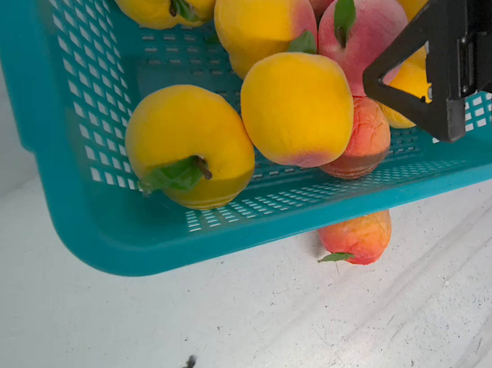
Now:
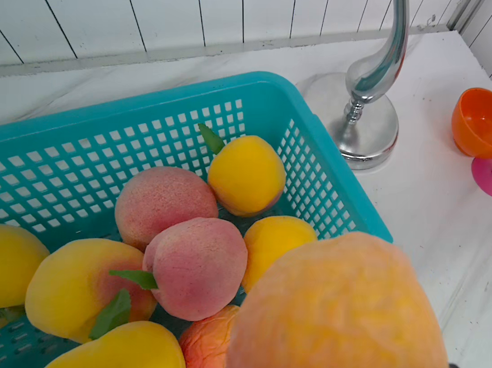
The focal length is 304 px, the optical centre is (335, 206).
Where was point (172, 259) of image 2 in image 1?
[375, 15]
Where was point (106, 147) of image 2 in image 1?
out of view
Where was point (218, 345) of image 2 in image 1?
[371, 119]
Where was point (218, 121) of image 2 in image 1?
out of view
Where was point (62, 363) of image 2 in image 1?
[287, 56]
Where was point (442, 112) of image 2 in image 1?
out of view
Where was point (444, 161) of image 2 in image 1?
out of view
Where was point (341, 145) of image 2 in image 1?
hidden
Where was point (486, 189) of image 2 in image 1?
out of view
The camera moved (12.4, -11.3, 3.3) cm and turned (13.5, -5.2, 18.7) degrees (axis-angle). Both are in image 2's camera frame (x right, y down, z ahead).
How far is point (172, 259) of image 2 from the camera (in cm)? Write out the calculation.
Same point in image 1: (375, 15)
Lens distortion: small, but non-square pixels can throw off triangulation
Estimated depth ~ 20.5 cm
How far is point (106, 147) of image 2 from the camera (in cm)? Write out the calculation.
Same point in image 1: out of view, so can't triangulate
Estimated depth ~ 25.3 cm
